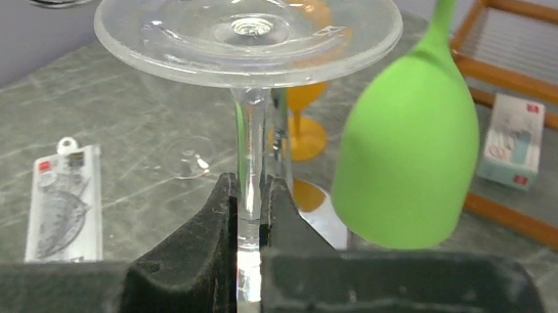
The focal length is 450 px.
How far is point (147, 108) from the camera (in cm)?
62.8
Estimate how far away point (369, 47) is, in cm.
9.7
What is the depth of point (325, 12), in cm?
11.3
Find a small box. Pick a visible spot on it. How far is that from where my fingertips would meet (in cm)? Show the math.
Where the fingertips would meet: pixel (258, 189), depth ≈ 14.9 cm
Small box: pixel (512, 141), depth ≈ 48.9 cm
Ahead = object depth - fingertip depth = 48.9 - 14.9 = 34.0 cm
Right of the fingertips ≈ 26.8 cm
Down from the fingertips ≈ -1.0 cm
Distance = √(ahead² + right² + down²) = √(34.0² + 26.8² + (-1.0)²) = 43.3 cm
